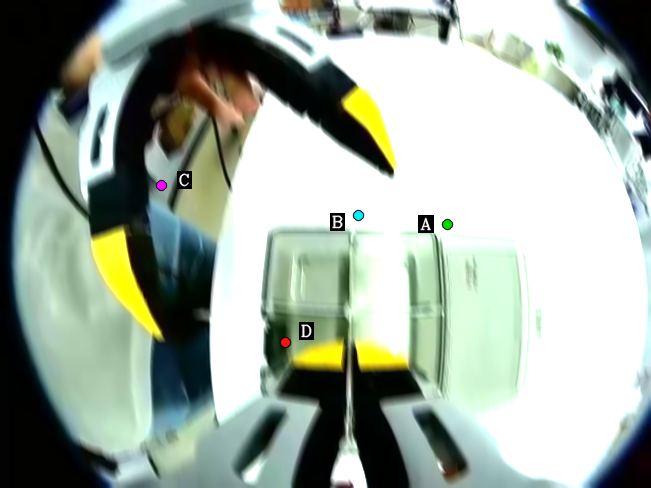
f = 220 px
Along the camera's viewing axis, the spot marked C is 106.9 cm out.
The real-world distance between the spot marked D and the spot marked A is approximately 17.8 cm.
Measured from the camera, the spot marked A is 18.8 cm away.
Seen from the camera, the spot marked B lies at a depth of 19.6 cm.
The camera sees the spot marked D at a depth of 15.3 cm.
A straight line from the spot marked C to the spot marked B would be 160.9 cm long.
